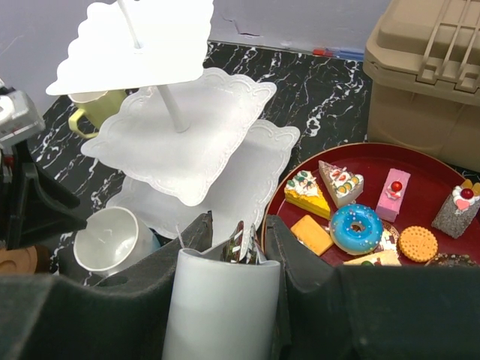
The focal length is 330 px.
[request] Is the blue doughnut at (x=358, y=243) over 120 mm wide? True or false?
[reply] false
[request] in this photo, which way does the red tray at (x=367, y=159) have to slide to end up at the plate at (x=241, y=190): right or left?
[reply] left
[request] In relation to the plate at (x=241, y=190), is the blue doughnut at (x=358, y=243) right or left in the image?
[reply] right
